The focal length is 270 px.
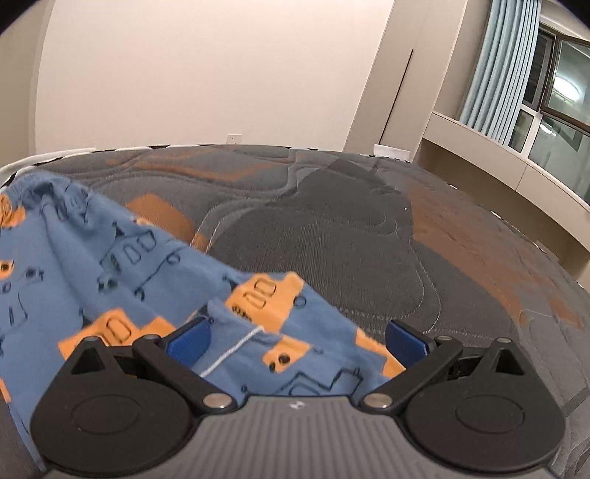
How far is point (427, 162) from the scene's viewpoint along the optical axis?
1737mm

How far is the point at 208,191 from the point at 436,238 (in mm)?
373

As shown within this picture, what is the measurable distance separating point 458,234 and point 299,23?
4.590 ft

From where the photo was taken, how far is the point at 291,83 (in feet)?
4.410

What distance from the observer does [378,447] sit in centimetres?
4.4

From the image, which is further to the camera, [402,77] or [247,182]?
[402,77]

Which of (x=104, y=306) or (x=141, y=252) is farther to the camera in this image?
(x=141, y=252)

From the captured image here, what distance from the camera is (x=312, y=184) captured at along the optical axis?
45.1 cm

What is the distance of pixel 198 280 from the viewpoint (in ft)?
0.590

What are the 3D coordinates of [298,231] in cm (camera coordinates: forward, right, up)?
(30.6, -0.2, 2.6)

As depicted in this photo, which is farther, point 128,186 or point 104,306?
point 128,186

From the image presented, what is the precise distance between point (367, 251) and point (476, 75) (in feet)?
7.022

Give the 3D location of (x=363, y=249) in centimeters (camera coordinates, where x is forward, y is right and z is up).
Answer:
(31.7, 7.4, 0.7)

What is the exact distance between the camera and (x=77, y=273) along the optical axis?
0.129 meters

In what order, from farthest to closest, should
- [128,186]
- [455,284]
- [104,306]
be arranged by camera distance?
1. [455,284]
2. [128,186]
3. [104,306]

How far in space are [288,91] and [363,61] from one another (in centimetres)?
65.0

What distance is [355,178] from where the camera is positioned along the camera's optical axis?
1.862 ft

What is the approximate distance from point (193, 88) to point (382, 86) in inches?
49.74

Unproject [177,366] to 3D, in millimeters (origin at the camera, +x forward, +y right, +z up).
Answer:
(69, -35, -32)

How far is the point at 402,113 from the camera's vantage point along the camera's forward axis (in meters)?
1.557

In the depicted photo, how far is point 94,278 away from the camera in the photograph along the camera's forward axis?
13.6 cm

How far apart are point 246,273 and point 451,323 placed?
0.214 m

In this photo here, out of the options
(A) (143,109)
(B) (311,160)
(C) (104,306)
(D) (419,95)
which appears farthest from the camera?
(D) (419,95)
